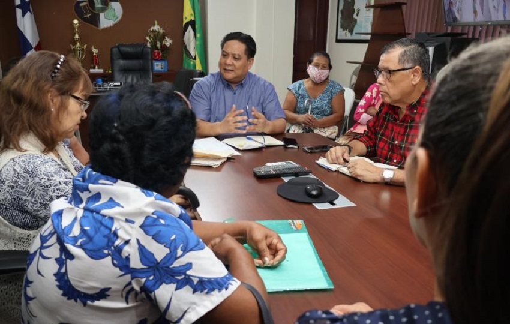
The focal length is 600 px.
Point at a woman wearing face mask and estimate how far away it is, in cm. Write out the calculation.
Location: (315, 100)
Edges: (311, 132), (321, 51)
Span in the image = √((321 - 311)² + (132 - 51)²) = 82 px
Actual span ≈ 51.9 cm
Depth = focal length · actual span / span in the image = 600 · 51.9 / 82 = 379.8 cm
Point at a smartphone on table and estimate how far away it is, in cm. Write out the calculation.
Location: (317, 149)
Edges: (303, 149), (332, 146)
Span in the image = √((332 - 303)² + (149 - 146)²) = 29 px
Actual span ≈ 12.7 cm
Depth = focal length · actual span / span in the image = 600 · 12.7 / 29 = 262.8 cm
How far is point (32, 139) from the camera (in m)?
1.953
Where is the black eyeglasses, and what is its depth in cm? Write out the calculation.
Location: (388, 72)
Edges: (374, 74), (414, 68)
Span in the image = √((414 - 374)² + (74 - 68)²) = 40 px
Actual span ≈ 17.4 cm
Depth = focal length · actual span / span in the image = 600 · 17.4 / 40 = 261.0 cm
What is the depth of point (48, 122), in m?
1.981
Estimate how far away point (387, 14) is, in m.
3.904
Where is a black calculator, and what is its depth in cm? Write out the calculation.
Location: (281, 170)
Edges: (253, 171), (309, 169)
Span in the image = √((309 - 253)² + (171 - 169)²) = 56 px
Actual span ≈ 21.7 cm
Depth = focal length · actual span / span in the image = 600 · 21.7 / 56 = 232.5 cm
